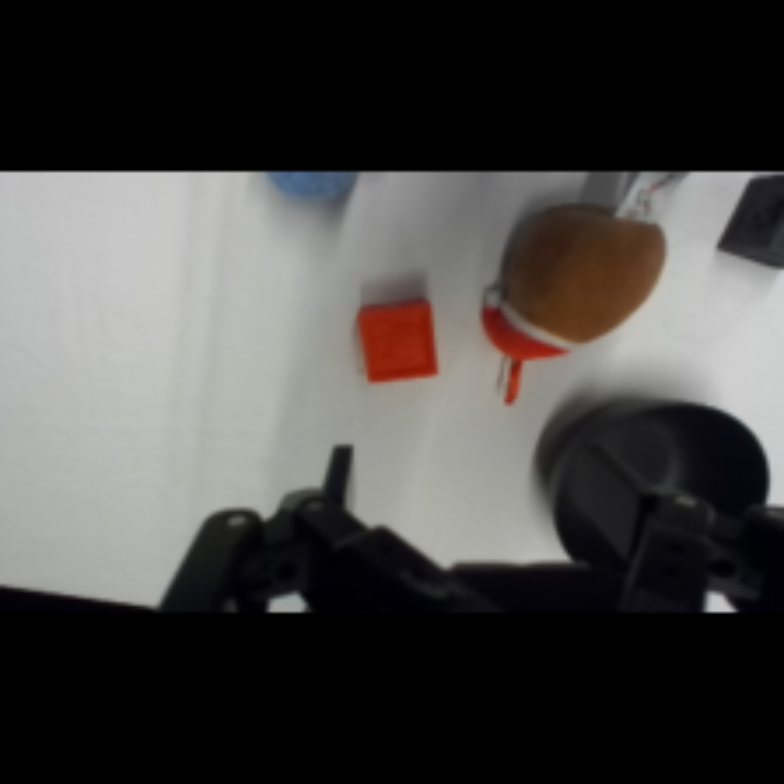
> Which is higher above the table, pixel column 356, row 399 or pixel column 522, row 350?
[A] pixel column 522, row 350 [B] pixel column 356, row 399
[A] pixel column 522, row 350
